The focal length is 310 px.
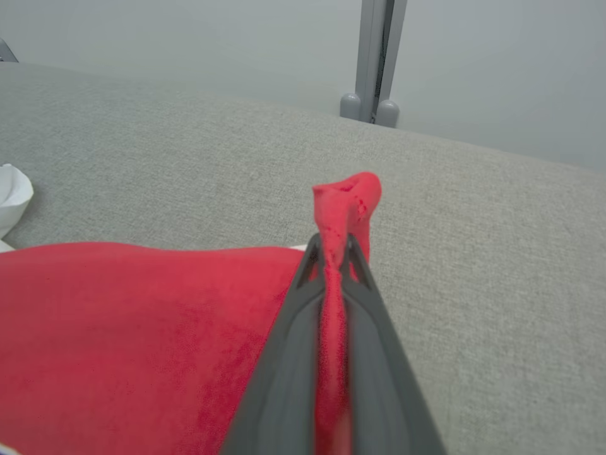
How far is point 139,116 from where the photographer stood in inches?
11.66

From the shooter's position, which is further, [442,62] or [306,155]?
[442,62]

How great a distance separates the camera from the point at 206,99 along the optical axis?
1.073ft

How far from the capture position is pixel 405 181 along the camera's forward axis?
0.741 feet

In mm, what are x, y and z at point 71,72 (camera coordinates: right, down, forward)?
(-276, -185, 383)

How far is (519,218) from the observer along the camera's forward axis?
0.198 meters

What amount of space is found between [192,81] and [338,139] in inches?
20.72

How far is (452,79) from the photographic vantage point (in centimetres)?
45.6

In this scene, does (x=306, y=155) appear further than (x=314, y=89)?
No

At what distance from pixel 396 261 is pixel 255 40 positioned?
524 mm

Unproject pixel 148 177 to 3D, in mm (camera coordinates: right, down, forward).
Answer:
(-111, -36, 233)

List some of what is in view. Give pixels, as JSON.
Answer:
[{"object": "garment", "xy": [348, 196]}]

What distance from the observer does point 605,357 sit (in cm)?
13.7

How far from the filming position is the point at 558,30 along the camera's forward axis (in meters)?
0.354

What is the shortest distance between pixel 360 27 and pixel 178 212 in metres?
0.425

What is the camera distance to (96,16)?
0.642 m

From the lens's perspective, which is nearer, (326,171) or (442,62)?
(326,171)

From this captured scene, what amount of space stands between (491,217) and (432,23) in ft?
1.188
